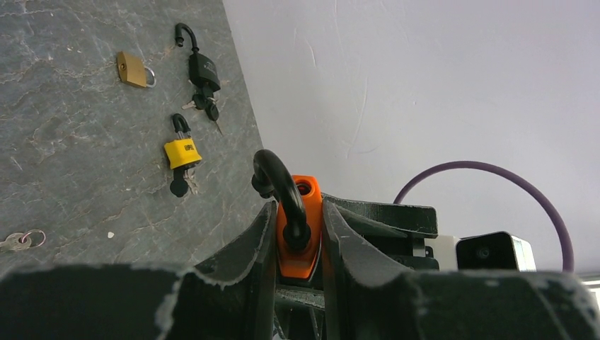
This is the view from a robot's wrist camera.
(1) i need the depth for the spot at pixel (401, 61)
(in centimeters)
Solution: about 68.4 centimeters
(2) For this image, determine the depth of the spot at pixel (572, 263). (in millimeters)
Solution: about 698 millimeters
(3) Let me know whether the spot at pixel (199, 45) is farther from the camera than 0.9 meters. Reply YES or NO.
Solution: NO
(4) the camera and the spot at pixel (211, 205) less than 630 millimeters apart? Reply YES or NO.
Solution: YES
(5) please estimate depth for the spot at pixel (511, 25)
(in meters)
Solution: about 0.623 meters
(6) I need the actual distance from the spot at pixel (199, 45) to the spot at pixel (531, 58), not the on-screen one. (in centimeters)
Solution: about 66.6 centimeters
